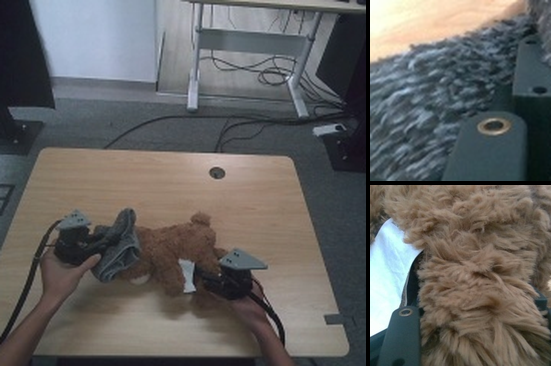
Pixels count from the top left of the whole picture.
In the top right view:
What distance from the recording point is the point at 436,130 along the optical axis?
0.330ft

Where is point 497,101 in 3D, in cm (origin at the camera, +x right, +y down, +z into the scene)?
(0.9, 0.3, 9.5)

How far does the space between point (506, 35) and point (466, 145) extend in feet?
0.18

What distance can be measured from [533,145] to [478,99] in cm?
2.7

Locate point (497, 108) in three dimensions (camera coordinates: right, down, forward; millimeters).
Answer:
(9, 4, 91)

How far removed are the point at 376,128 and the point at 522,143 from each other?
0.139 feet

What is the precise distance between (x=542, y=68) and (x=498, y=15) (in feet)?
0.58

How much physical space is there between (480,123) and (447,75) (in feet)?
0.10

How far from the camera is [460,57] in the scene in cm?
11.3

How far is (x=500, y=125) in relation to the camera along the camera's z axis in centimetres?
8.0

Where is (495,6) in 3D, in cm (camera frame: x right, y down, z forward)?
(2.4, -5.7, 26.8)

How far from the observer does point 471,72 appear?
111 mm

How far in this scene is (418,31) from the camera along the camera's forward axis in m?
0.25

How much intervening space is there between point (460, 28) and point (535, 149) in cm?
17.7

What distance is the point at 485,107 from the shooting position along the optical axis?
106mm

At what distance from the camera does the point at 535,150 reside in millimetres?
84

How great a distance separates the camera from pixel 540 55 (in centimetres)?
9.8

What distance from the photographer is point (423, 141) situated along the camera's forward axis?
0.10 m
